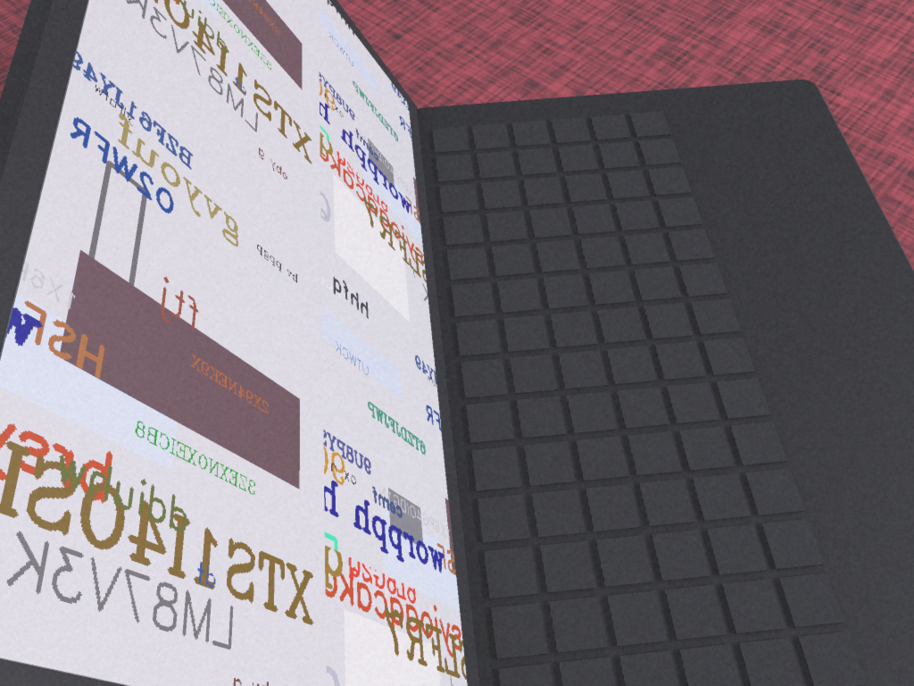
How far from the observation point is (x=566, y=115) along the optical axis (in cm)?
40.9

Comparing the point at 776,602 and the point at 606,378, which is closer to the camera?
the point at 776,602

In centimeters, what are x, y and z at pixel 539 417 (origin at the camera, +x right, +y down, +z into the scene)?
(3.0, 2.7, 31.4)

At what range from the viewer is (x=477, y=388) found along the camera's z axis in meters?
0.32

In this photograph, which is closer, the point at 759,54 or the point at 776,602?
the point at 776,602

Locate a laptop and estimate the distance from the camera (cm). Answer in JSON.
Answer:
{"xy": [436, 372], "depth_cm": 31.8}

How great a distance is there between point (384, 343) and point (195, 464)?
0.11 m

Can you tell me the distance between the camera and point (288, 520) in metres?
0.20

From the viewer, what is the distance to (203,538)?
0.17 metres

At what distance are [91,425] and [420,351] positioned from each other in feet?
0.54

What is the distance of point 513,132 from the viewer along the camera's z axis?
0.40m

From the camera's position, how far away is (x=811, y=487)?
29.8 centimetres

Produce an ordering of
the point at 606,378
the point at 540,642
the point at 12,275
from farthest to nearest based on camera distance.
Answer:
1. the point at 606,378
2. the point at 540,642
3. the point at 12,275

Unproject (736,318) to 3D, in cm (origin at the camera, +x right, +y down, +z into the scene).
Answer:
(11.2, -1.0, 34.0)

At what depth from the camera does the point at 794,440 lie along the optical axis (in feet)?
1.01

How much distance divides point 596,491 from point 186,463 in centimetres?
16.1

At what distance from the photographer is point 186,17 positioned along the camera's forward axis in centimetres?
24.3

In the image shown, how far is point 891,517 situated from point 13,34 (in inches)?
19.26
